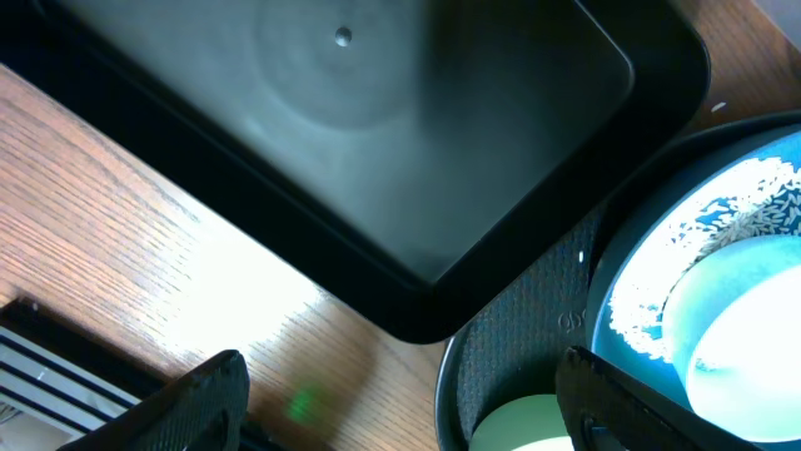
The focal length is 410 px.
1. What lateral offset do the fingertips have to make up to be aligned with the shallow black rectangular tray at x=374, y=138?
Laterally, the shallow black rectangular tray at x=374, y=138 lies away from the gripper tips by 1.5 cm left.
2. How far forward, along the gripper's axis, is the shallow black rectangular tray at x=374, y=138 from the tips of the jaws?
In the pointing direction, the distance still to close between the jaws and the shallow black rectangular tray at x=374, y=138 is 14.1 cm.
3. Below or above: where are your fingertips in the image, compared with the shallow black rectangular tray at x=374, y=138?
The fingertips appear below the shallow black rectangular tray at x=374, y=138 in the image.
